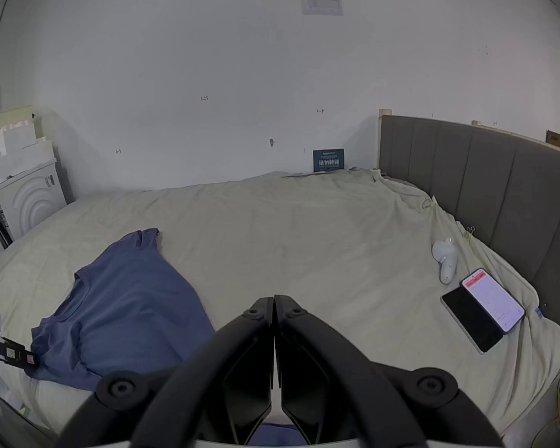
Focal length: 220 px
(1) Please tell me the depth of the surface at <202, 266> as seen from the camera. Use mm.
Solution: Its depth is about 502 mm.
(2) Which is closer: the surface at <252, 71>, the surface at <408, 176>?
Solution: That would be the surface at <408, 176>.
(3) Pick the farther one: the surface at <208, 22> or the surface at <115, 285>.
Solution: The farther one is the surface at <208, 22>.
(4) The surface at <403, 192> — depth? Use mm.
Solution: It's roughly 717 mm from the lens.
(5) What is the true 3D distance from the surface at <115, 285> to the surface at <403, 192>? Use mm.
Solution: They're about 943 mm apart.
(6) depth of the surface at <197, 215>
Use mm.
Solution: It's 752 mm away.
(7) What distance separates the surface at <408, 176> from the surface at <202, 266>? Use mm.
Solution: ~810 mm
